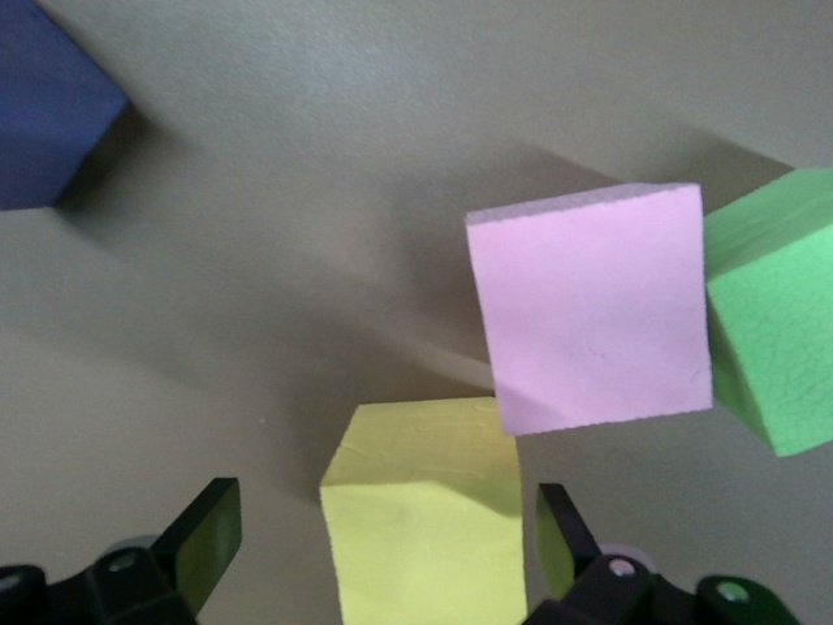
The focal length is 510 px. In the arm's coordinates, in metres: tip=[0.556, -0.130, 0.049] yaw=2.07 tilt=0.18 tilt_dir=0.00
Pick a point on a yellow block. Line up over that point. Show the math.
Yellow block: at (421, 487)
Going straight down, the gripper lands at: (388, 508)
Gap right in the picture ≈ 0.012 m
Gap up in the picture ≈ 0.011 m
Picture right, in the arm's axes = (cos(yaw), sin(yaw)) = (cos(2.07), sin(2.07)) = (-0.479, 0.878)
Picture up, in the arm's axes = (-sin(yaw), cos(yaw)) = (-0.878, -0.479)
Move = gap right × picture right + gap up × picture up = 0.012 × (-0.479, 0.878) + 0.011 × (-0.878, -0.479) = (-0.015, 0.005) m
New position = tip + move = (0.556, -0.130) + (-0.015, 0.005) = (0.541, -0.125) m
Distance to move = √((-0.015)² + 0.005²) = 0.016 m
Lined up before the move (within 0.02 m)? 0.016 < 0.02, so yes
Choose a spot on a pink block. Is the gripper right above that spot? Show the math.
Pink block: at (591, 287)
Going straight down, the gripper lands at: (388, 508)
Gap right in the picture ≈ 0.059 m
Gap up in the picture ≈ 0.074 m
Picture right, in the arm's axes = (cos(yaw), sin(yaw)) = (cos(2.07), sin(2.07)) = (-0.479, 0.878)
Picture up, in the arm's axes = (-sin(yaw), cos(yaw)) = (-0.878, -0.479)
Move = gap right × picture right + gap up × picture up = 0.059 × (-0.479, 0.878) + 0.074 × (-0.878, -0.479) = (-0.093, 0.016) m
New position = tip + move = (0.556, -0.130) + (-0.093, 0.016) = (0.463, -0.114) m
Distance to move = √((-0.093)² + 0.016²) = 0.094 m
Lined up (within 0.02 m)? 0.094 ≥ 0.02, so no
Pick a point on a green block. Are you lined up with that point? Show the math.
Green block: at (771, 240)
Going straight down, the gripper lands at: (388, 508)
Gap right in the picture ≈ 0.108 m
Gap up in the picture ≈ 0.086 m
Picture right, in the arm's axes = (cos(yaw), sin(yaw)) = (cos(2.07), sin(2.07)) = (-0.479, 0.878)
Picture up, in the arm's axes = (-sin(yaw), cos(yaw)) = (-0.878, -0.479)
Move = gap right × picture right + gap up × picture up = 0.108 × (-0.479, 0.878) + 0.086 × (-0.878, -0.479) = (-0.127, 0.054) m
New position = tip + move = (0.556, -0.130) + (-0.127, 0.054) = (0.429, -0.076) m
Distance to move = √((-0.127)² + 0.054²) = 0.138 m
Lined up (within 0.02 m)? 0.138 ≥ 0.02, so no
